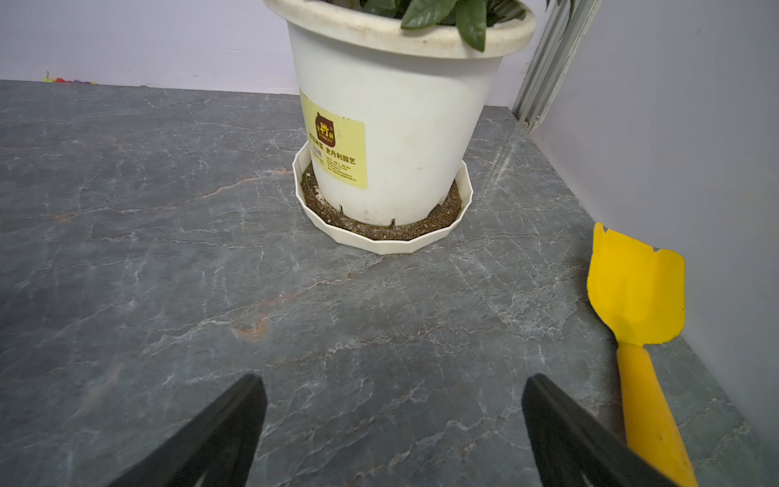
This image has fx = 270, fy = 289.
Say whether the arm needs to shift left or right to align with the yellow shovel seen at column 637, row 276.
Answer:
right
Distance from the jaw tips to the yellow shovel seen at column 637, row 276 along the approach axis in m?
Answer:
0.122m
